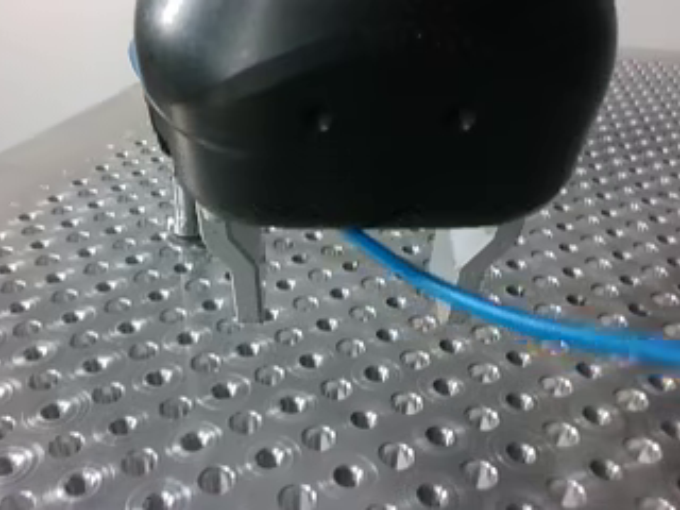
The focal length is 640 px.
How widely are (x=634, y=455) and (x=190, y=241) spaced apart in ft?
0.560

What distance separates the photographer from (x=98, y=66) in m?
1.267

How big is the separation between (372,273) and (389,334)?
1.46 inches

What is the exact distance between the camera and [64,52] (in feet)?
4.166

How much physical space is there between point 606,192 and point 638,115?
0.147 meters

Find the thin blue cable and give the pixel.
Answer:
(579, 332)

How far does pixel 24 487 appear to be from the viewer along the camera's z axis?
14.6 centimetres

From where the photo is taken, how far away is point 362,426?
0.564 ft

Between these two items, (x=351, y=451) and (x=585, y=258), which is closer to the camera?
(x=351, y=451)

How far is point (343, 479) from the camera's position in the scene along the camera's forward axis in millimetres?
154

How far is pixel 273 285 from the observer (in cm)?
23.0

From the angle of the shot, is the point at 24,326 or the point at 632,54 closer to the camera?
the point at 24,326

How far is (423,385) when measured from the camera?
18.6 cm

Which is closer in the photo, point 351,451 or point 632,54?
point 351,451

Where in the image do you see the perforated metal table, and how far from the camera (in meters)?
(62, 426), 0.163 meters

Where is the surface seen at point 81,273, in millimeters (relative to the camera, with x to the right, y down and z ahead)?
(-94, 7, 231)

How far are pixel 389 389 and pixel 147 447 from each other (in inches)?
2.67

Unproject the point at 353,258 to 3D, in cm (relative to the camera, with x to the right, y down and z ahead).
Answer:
(0.5, 0.1, 25.0)

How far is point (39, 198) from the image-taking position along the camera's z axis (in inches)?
11.20
